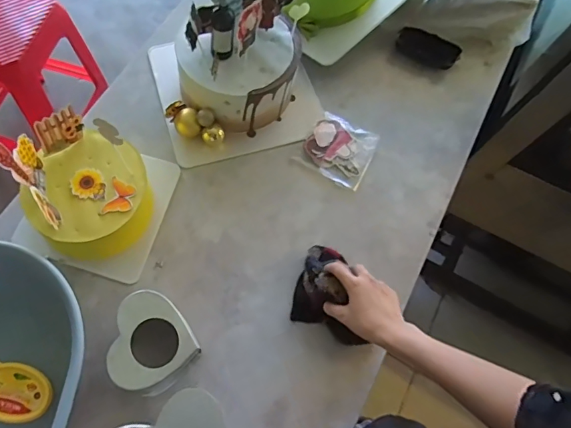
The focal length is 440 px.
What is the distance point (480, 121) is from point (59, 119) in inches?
26.56

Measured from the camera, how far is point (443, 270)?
51.91 inches

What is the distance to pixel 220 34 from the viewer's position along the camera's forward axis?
24.63 inches

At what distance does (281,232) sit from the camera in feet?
2.254

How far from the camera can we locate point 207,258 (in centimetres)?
64.8

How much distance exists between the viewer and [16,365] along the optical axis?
51.3 cm

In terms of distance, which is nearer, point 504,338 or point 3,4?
point 3,4

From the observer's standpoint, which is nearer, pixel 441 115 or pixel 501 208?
pixel 441 115

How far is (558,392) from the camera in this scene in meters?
0.375

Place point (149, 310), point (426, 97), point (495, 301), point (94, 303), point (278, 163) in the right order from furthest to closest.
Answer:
point (495, 301) > point (426, 97) > point (278, 163) > point (94, 303) > point (149, 310)

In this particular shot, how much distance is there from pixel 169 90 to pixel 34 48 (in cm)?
52.6

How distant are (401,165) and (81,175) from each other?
50.6 cm

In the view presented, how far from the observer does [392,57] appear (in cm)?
83.2

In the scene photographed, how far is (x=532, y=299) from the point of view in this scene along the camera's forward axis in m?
1.378

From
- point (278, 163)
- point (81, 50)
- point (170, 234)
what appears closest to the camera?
point (170, 234)

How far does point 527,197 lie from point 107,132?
751mm

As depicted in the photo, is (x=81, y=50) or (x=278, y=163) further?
(x=81, y=50)

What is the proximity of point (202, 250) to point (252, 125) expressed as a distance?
0.750 ft

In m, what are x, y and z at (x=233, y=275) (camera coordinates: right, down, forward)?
(-0.080, 0.090, 0.647)

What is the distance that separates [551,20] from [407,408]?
888mm

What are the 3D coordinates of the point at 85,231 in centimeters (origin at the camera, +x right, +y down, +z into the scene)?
(-26.9, 2.4, 55.3)

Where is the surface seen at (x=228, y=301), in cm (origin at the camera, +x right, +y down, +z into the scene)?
(-8.6, 12.6, 63.2)

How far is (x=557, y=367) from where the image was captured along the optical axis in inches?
51.41
